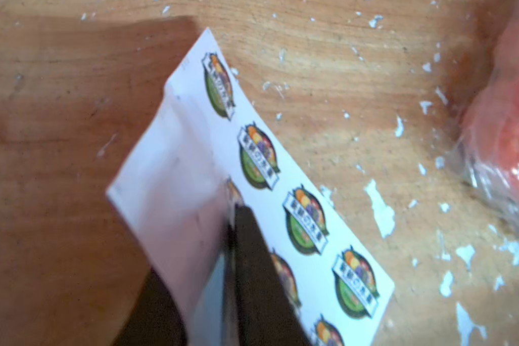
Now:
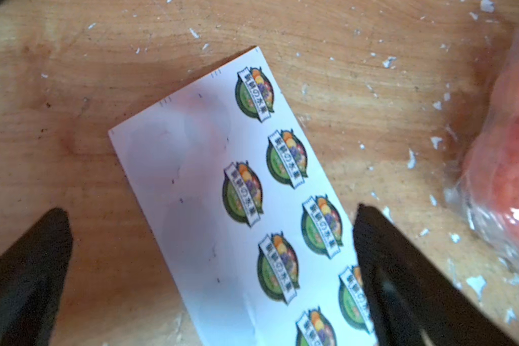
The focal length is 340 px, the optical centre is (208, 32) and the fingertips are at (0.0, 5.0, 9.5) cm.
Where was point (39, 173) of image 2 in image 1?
out of view
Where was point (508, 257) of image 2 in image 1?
[508, 217]
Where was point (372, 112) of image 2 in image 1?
[357, 77]
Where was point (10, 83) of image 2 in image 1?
out of view
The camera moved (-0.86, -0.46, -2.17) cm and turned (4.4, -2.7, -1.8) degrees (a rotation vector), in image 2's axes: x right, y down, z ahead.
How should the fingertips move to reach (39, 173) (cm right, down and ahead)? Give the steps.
Same point in image 1: out of view, so can't triangulate
Depth ≈ 12.4 cm
Right of the camera ≈ -6.2 cm
Down from the camera ≈ 4.8 cm
Offset = (right, down, depth) − fingertips = (-6.2, 4.8, 12.4) − (0.0, 5.0, 9.5) = (-6.2, -0.2, 2.9) cm
Between the fingers? no
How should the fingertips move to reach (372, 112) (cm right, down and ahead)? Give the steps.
Same point in image 1: (357, 77)
Lens distortion: small
Corrected for the turn = (357, 77) rotated by (-4.4, 2.7, 1.8) degrees = (377, 110)
Disparity in x = 377 − 372 = 5 px, too small to triangulate
Depth ≈ 16.4 cm
Right of the camera ≈ 7.9 cm
Down from the camera ≈ 3.6 cm
Offset = (right, down, depth) − fingertips = (7.9, 3.6, 16.4) − (0.0, 5.0, 9.5) = (7.9, -1.4, 6.9) cm
Between the fingers? no
